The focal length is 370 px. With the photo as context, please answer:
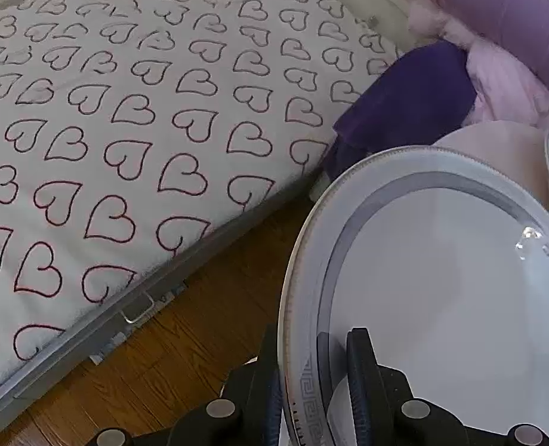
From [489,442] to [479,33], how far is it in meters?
0.730

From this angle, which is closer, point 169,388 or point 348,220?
point 348,220

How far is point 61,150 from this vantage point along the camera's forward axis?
1.986 feet

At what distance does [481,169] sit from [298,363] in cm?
13.5

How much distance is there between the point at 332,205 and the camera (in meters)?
0.132

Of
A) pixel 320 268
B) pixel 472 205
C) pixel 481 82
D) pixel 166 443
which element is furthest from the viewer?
pixel 481 82

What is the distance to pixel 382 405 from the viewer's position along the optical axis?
7.6 centimetres

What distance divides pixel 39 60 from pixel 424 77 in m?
0.778

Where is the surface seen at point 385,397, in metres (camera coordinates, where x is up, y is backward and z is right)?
(-0.039, -0.079, 0.025)

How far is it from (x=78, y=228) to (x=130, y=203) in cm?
9.7

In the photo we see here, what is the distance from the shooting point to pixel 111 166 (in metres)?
0.622

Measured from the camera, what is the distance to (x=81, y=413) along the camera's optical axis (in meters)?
0.693

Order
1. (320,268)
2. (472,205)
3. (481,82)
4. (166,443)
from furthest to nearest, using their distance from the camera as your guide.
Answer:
(481,82) > (472,205) > (320,268) > (166,443)

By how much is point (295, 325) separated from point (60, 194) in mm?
601

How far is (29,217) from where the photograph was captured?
1.795 feet

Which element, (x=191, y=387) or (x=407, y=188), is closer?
(x=407, y=188)

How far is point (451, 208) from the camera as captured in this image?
0.167 meters

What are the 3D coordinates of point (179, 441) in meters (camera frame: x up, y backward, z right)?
(-0.042, -0.065, -0.019)

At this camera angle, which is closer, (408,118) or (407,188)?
(407,188)

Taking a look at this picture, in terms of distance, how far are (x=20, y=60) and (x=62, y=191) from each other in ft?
1.160

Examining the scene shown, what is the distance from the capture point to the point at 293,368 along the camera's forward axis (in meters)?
0.098

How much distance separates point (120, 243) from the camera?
58.3 centimetres

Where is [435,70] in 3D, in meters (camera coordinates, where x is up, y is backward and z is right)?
(0.288, -0.640, 0.293)
